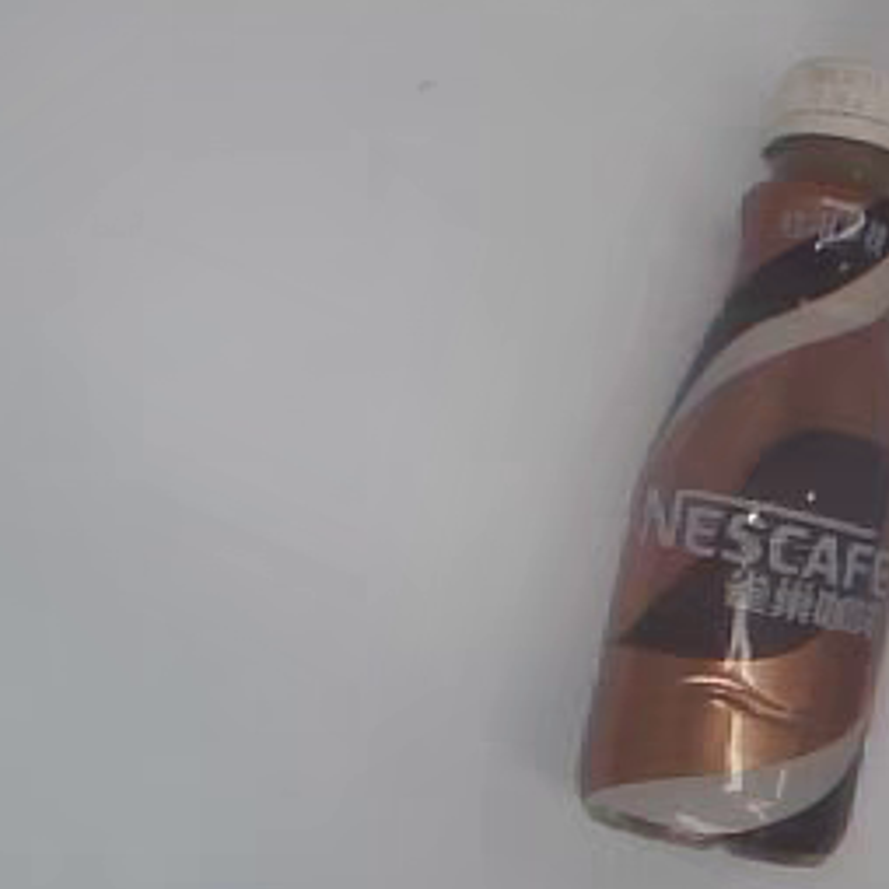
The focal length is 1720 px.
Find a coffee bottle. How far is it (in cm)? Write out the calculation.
Location: (764, 509)
Endpoints: (701, 845), (864, 67)
Size in the image = sqrt((864 - 701)**2 + (845 - 67)**2) = 795 px
Actual size ~ 16.2 cm
Depth = focal length * actual size / size in the image = 1720 * 16.2 / 795 = 35.0 cm
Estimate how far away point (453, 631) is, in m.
0.391
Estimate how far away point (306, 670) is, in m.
0.390
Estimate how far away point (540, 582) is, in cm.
39.1
